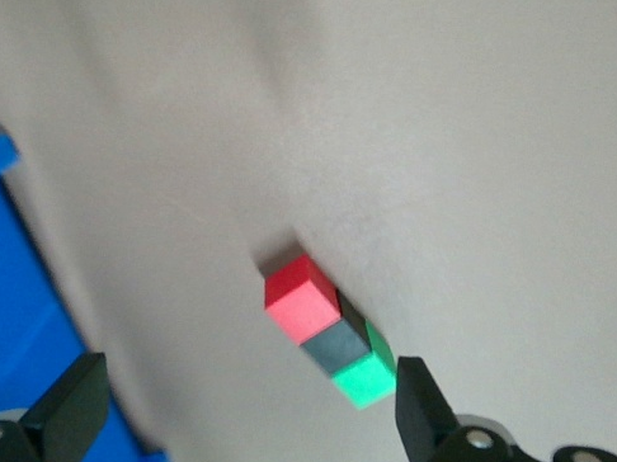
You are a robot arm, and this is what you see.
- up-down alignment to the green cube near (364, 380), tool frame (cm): down by 6.3
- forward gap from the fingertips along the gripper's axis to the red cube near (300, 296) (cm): 12.3
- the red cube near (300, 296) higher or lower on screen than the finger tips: higher
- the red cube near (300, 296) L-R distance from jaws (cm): right by 2.0
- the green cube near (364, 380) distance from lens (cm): 30.9
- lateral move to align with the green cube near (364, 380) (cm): right by 6.2
